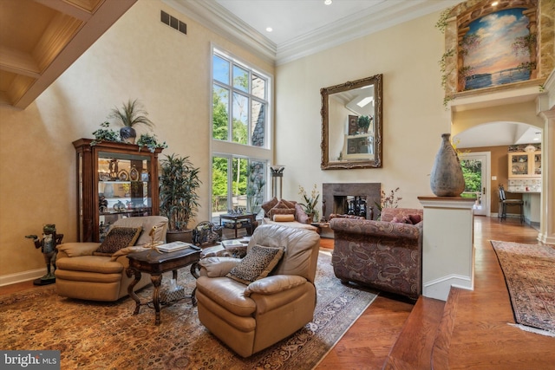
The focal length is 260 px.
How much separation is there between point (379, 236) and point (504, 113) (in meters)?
4.54

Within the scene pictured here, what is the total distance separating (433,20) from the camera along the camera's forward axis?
5383mm

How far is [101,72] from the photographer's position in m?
4.31

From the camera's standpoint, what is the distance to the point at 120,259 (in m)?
2.88

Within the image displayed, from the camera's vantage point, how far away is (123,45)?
4.58 m

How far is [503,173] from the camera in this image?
9.71 metres

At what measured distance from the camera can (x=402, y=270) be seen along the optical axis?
9.49 feet

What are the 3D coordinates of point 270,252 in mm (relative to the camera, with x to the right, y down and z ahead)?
(-61, 635, 2416)

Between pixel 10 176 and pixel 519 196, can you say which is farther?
pixel 519 196

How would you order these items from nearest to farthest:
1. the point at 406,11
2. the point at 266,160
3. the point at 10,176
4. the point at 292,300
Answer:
the point at 292,300 → the point at 10,176 → the point at 406,11 → the point at 266,160

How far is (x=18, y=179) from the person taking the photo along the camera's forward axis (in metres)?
3.57

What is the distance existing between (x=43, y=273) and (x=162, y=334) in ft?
9.29

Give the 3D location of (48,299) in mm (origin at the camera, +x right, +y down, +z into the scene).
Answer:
(-2645, 1320, 2967)

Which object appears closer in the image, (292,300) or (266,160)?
(292,300)

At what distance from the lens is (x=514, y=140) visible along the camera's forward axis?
9180 millimetres

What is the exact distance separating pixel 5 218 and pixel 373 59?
24.2ft

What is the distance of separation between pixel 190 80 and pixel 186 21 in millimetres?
1232

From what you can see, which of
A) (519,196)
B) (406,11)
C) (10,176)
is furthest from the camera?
(519,196)

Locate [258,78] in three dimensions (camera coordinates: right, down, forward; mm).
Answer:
(-551, -3153, 7605)

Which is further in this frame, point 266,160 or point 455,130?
point 266,160

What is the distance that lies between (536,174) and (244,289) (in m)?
11.8

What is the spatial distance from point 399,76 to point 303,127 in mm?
2634

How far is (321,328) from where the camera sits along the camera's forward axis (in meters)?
2.40
